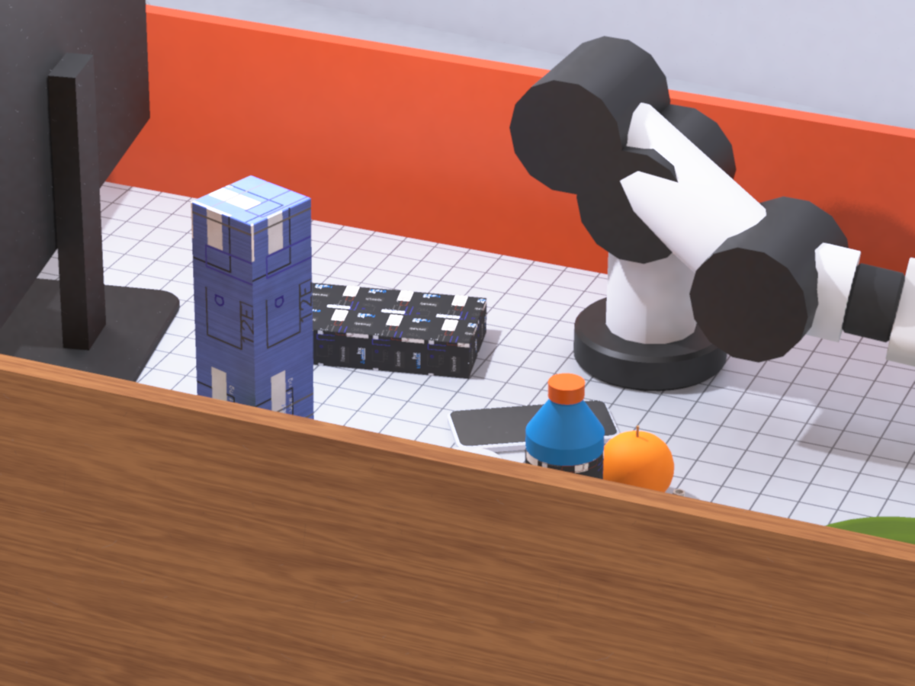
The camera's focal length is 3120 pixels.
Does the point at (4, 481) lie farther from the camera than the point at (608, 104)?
no
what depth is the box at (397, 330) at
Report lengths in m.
approximately 2.85 m
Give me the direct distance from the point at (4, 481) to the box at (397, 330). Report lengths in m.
approximately 0.73 m
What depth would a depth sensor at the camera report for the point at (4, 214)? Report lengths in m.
approximately 2.67 m
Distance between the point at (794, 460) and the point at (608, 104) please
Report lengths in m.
approximately 0.35 m
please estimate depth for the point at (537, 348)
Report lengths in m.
approximately 2.90 m
